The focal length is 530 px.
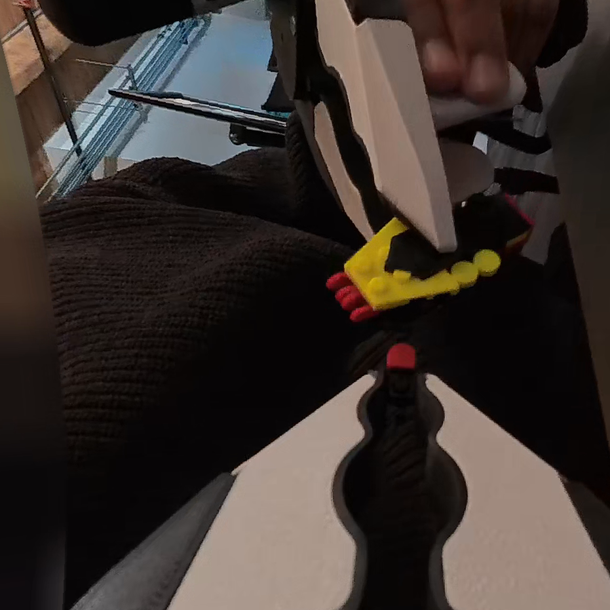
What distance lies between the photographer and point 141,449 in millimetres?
226

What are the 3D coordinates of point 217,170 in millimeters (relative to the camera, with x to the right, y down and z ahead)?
(-56, -90, 436)

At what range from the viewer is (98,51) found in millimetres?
5043

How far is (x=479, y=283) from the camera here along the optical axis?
0.247 metres

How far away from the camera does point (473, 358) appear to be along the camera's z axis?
0.702 ft

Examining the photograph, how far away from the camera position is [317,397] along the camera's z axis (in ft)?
0.867

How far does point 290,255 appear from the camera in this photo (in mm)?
291

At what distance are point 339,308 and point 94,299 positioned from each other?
11.8cm

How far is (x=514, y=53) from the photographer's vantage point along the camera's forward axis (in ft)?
0.707

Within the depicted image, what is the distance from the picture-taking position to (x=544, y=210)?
32.3cm

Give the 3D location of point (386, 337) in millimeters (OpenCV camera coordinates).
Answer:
(44, 19, 271)

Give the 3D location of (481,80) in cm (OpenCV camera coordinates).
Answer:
(5.6, -6.5, 17.3)

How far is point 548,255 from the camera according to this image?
0.925 ft
